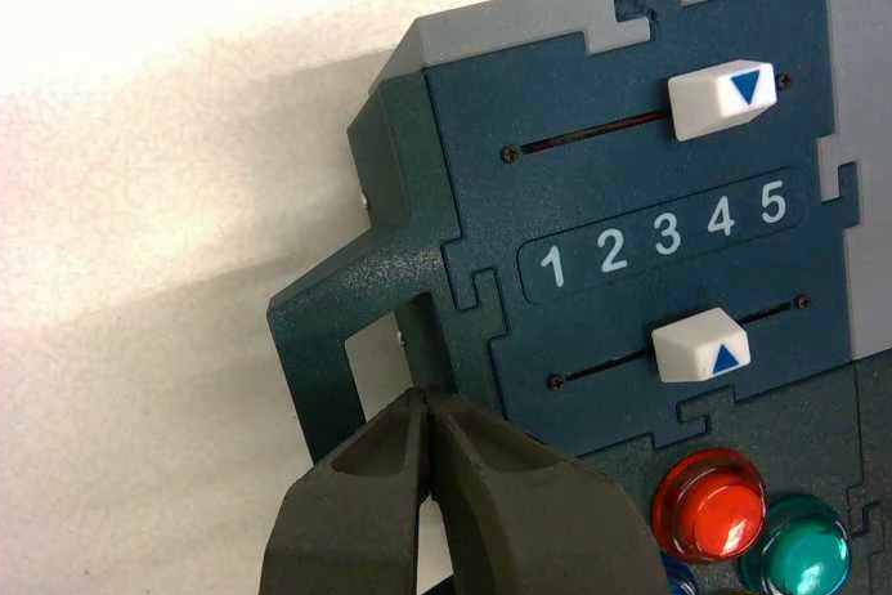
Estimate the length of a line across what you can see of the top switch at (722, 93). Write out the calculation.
Physical size ≈ 1.3 cm
Edges: (715, 67), (732, 126)
Apparent size = √((732 − 715)² + (126 − 67)²) = 61 px
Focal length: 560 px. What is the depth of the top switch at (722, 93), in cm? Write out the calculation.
Distance = focal length × physical size ÷ apparent size = 560 × 1.3 ÷ 61 = 11.9 cm
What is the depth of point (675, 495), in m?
0.145
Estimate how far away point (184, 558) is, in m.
0.220
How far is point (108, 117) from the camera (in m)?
0.188
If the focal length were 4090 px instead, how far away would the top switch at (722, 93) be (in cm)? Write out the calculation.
Distance = focal length × physical size ÷ apparent size = 4090 × 1.3 ÷ 61 = 87.2 cm
